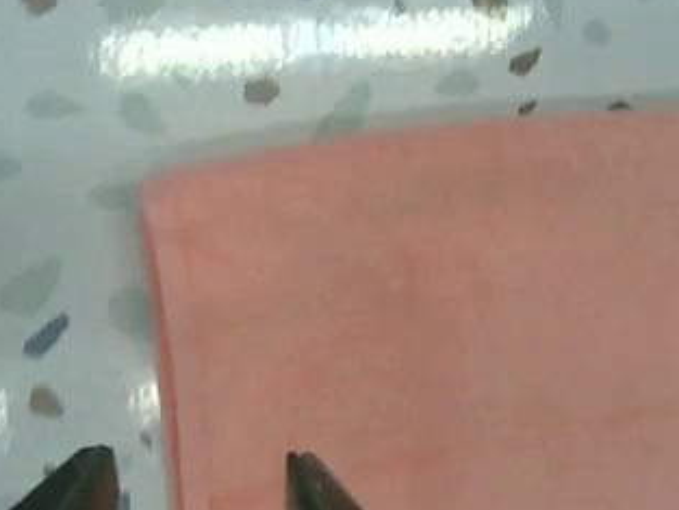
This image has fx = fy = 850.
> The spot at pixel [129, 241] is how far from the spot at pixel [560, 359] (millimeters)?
143 mm.
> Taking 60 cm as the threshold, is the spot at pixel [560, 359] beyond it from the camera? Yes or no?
No.
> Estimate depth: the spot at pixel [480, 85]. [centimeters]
26.1 cm.
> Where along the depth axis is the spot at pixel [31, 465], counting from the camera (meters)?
0.239 m.
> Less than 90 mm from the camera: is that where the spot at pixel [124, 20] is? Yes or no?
No.
